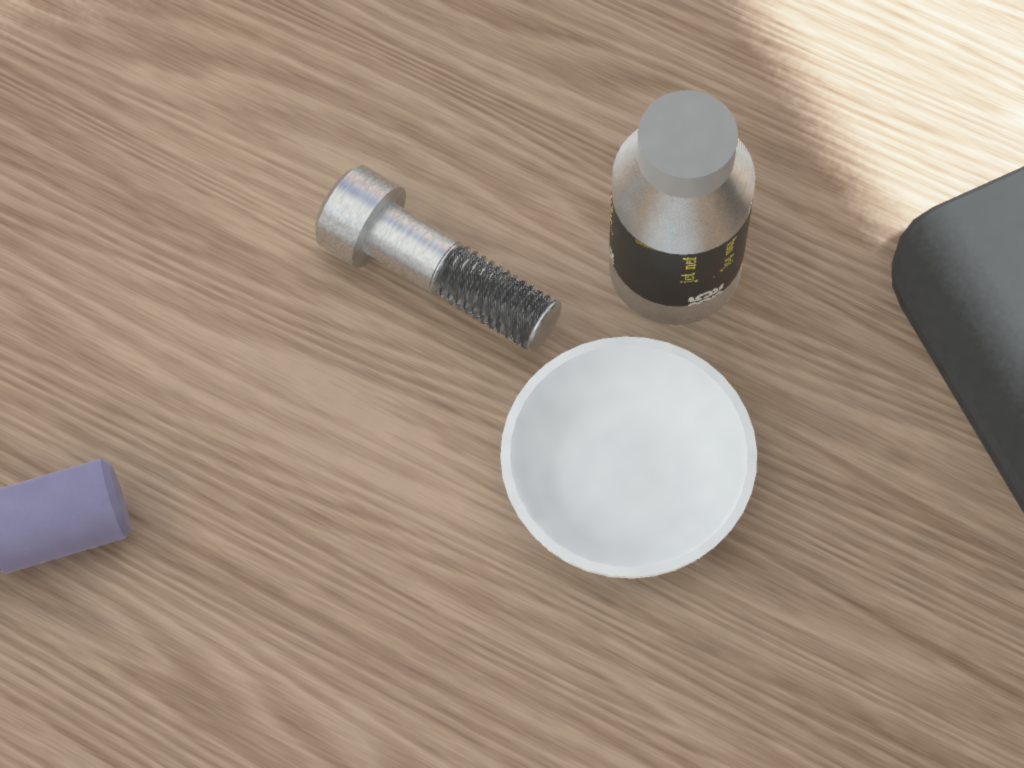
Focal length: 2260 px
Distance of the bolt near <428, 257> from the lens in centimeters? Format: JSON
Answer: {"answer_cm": 74}
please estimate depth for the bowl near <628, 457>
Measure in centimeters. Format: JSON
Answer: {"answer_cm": 73}
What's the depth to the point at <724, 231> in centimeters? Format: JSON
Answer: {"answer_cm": 70}
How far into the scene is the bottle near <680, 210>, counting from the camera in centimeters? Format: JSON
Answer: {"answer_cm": 69}
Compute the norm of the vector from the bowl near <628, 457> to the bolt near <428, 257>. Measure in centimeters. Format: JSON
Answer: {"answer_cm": 9}
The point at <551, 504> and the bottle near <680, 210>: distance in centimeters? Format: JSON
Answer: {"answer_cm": 11}
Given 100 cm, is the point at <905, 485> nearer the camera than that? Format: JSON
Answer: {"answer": true}
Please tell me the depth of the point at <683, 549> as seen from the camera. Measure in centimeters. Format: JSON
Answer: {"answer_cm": 71}
